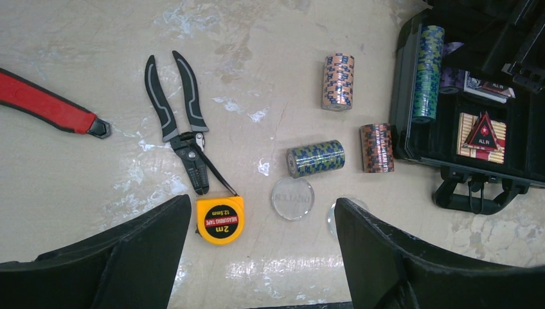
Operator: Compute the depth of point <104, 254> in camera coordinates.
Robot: 73 mm.
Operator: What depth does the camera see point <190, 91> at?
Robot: 336 mm.
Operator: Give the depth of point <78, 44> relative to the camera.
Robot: 318 mm.
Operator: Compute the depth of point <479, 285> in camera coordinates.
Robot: 45 mm.
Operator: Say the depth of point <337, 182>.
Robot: 394 mm.
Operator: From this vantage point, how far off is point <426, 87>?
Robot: 387 mm.
